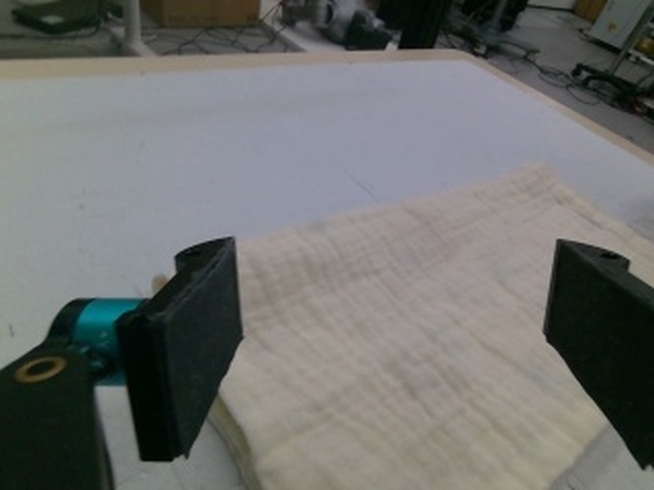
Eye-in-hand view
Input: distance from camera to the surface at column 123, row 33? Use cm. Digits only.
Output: 179.2
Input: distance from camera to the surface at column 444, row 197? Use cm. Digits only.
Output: 28.8
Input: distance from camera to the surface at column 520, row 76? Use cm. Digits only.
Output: 282.6
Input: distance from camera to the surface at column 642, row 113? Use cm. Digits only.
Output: 286.5
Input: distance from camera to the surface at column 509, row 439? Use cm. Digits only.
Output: 16.8
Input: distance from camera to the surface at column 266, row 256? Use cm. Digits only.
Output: 21.2
